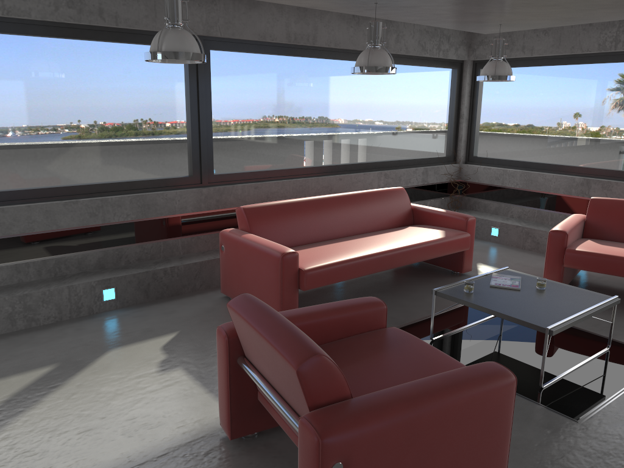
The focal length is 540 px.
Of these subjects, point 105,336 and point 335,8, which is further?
point 335,8

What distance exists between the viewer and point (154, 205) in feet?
17.3

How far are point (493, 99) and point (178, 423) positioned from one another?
21.3 ft

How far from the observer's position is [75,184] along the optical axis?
491cm

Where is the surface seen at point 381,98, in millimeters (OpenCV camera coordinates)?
(904, -1773, 7065)

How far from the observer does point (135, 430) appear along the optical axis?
3.08 meters

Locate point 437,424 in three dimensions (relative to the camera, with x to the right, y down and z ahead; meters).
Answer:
(0.51, 0.78, 2.21)

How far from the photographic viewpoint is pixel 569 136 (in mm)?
6983

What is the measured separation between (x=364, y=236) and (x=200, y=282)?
1713 millimetres

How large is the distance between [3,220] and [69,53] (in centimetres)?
153

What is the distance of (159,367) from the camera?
3.81 metres

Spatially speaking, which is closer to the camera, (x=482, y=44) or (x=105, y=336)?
(x=105, y=336)

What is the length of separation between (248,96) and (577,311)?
3.84 meters

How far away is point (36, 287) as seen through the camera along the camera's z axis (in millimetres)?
4532

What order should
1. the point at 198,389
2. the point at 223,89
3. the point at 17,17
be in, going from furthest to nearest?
the point at 223,89 → the point at 17,17 → the point at 198,389

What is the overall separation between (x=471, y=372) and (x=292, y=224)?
10.1 ft

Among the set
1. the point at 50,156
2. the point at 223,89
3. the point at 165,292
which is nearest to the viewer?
the point at 50,156

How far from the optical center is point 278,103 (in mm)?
6090

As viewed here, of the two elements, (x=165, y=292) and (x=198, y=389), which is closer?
(x=198, y=389)

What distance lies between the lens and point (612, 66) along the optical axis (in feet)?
21.2

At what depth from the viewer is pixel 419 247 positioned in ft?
17.2

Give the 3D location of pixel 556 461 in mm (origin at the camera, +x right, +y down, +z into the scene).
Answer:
(1293, 1203, 2857)

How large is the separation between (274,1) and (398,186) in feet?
11.5
